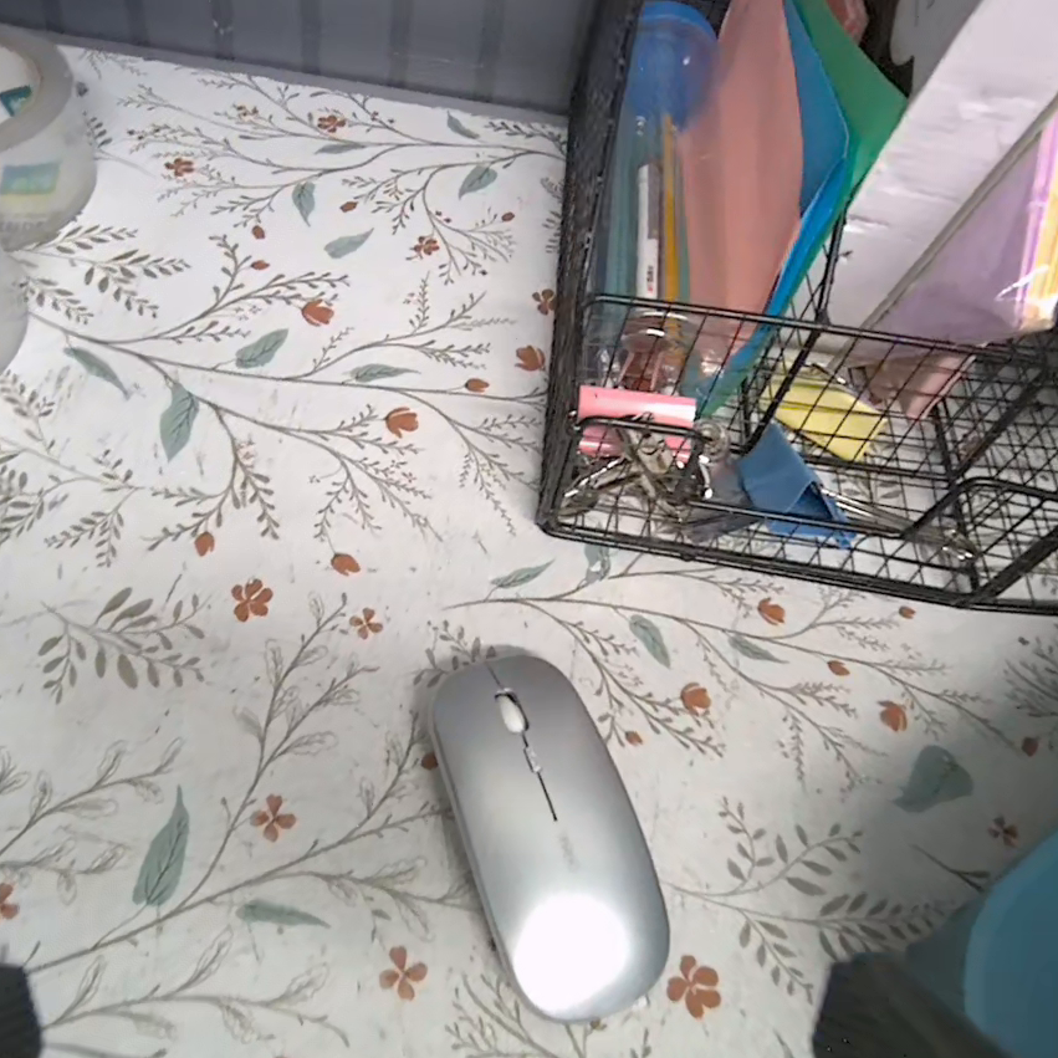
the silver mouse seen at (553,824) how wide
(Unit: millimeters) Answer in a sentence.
The width across the silver mouse seen at (553,824) works out to 56 mm.

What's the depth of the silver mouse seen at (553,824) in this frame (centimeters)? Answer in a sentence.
The estimated depth of the silver mouse seen at (553,824) from the camera is 26 cm.

